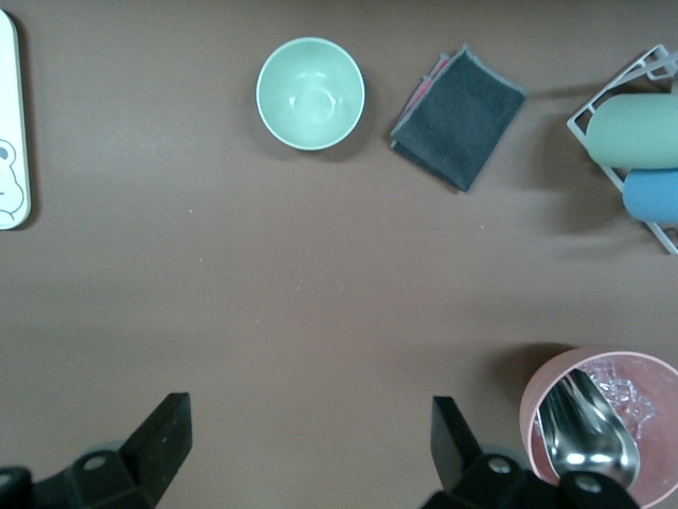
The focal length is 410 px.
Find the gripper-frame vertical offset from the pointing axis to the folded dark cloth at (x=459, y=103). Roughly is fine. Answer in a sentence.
The folded dark cloth is 20 cm up.
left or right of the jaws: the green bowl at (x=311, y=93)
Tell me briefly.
Left for the green bowl.
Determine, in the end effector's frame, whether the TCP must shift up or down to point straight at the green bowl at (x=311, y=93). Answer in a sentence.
Move up.
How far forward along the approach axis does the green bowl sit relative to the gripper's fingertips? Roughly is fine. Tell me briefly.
Around 36 cm forward.
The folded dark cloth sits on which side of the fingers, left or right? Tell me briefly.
Easy: right.
